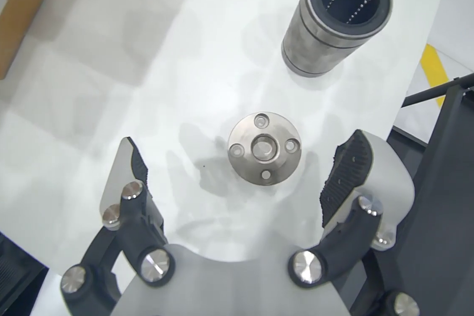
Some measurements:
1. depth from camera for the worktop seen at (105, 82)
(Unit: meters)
About 0.183 m
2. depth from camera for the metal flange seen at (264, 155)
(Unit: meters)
About 0.157 m
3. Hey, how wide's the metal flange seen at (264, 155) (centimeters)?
About 5.6 cm
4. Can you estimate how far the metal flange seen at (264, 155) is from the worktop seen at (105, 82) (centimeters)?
About 15.8 cm
